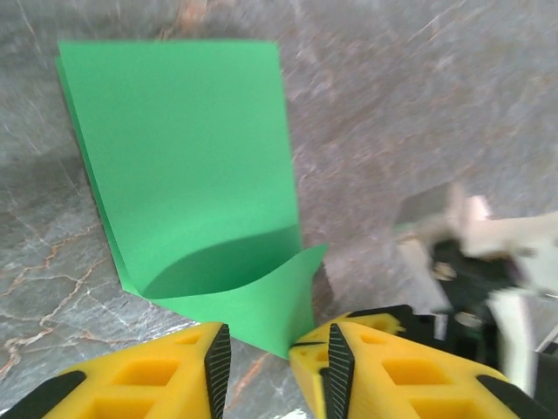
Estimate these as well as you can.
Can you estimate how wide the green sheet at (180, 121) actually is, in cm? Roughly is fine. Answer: Best guess: 10 cm.
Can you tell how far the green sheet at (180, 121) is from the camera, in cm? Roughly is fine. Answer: Estimated at 15 cm.
